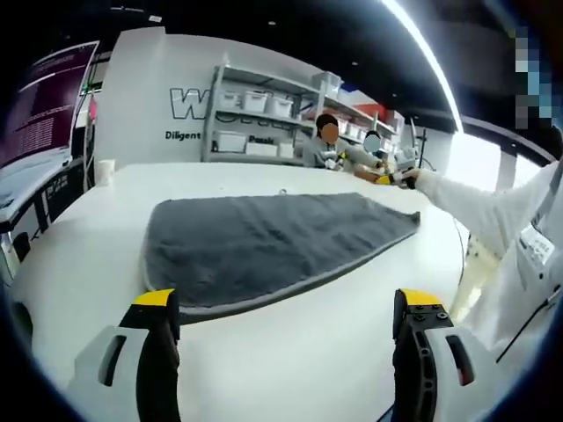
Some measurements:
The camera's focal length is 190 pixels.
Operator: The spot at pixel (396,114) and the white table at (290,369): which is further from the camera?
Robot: The spot at pixel (396,114)
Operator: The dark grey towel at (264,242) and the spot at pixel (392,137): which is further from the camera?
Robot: The spot at pixel (392,137)
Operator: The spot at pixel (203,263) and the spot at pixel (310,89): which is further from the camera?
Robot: The spot at pixel (310,89)
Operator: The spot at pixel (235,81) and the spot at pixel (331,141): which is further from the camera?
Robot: The spot at pixel (235,81)
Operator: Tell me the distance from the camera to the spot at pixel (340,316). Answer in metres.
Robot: About 0.16 m
